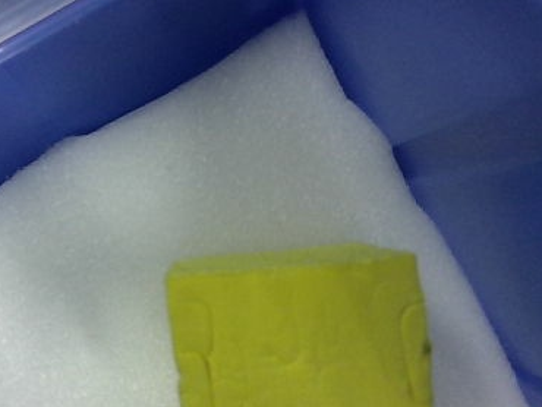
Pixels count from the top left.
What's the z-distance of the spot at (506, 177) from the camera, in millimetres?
Maybe 161 mm.
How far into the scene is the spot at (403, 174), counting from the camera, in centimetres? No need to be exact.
It's roughly 22 cm from the lens.
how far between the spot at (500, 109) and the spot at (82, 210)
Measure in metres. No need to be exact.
About 0.13 m apart.
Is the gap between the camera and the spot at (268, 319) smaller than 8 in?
yes
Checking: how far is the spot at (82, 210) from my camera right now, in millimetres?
211 mm, roughly.
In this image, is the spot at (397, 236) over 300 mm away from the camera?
no
